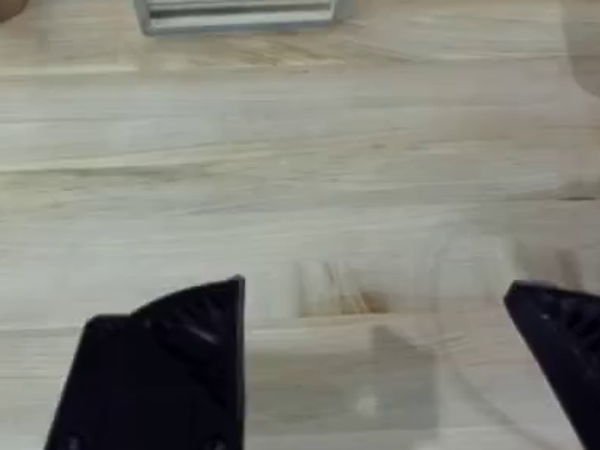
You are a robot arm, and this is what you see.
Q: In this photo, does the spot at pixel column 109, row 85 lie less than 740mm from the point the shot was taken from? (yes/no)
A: Yes
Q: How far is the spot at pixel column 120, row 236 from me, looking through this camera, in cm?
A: Around 47.8cm
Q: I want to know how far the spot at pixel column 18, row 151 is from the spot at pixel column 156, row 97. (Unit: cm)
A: Around 13.1cm
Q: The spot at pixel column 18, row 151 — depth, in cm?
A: Around 49.3cm
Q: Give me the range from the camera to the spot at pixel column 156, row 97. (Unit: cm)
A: Around 52.0cm
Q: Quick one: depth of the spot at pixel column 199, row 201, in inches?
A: Around 19.5in
